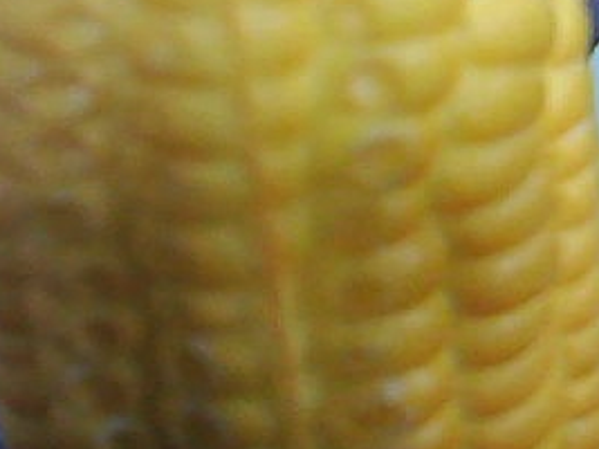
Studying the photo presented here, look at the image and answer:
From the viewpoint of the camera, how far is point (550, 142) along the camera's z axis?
7.3 centimetres

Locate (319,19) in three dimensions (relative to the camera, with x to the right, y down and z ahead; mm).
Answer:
(1, -12, 62)

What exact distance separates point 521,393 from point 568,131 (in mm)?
18

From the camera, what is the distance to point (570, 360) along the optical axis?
0.079 m

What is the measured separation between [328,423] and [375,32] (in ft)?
0.086

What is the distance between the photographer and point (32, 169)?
68 millimetres

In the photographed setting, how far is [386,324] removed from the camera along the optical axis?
0.071 meters

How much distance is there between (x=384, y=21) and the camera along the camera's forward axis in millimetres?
63

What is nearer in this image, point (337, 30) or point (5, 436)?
point (337, 30)

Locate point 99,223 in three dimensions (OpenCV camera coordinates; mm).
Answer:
(-12, 0, 69)

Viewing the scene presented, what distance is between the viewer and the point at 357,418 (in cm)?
7.3

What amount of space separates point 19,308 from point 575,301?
0.124 ft

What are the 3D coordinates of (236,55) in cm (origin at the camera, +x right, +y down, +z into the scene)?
(-0.4, -1.0, 6.2)

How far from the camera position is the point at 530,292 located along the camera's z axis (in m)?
0.074

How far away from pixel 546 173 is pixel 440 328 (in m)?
0.012

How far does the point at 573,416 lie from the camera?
0.080m

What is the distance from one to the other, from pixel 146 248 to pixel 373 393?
17mm

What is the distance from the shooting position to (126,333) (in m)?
0.073
